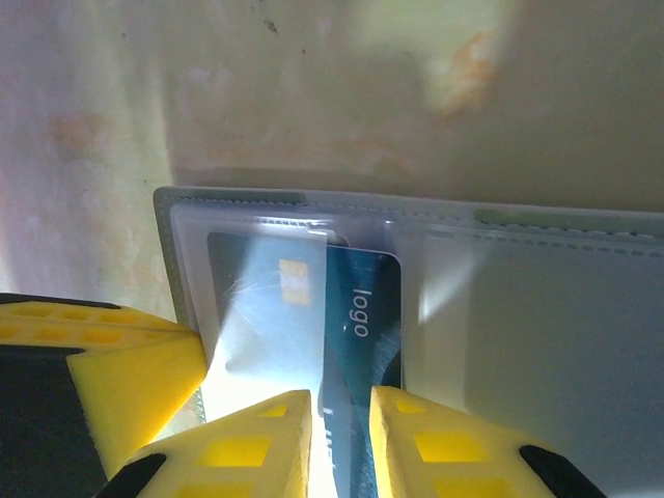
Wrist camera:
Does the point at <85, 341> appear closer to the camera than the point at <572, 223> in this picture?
No.
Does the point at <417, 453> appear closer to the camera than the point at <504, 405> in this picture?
Yes.
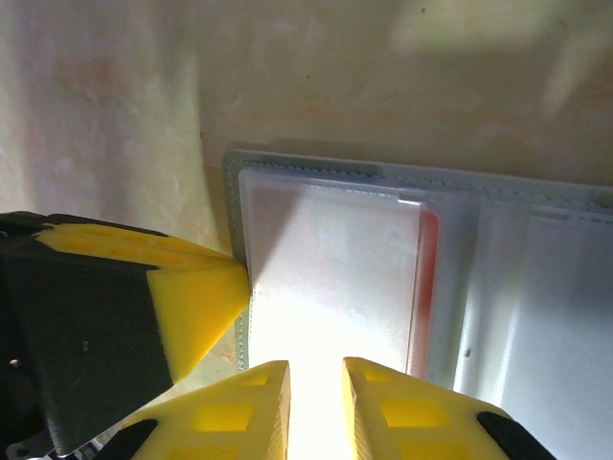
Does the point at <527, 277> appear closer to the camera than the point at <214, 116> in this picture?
Yes.
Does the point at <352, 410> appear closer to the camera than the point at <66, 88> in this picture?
Yes.
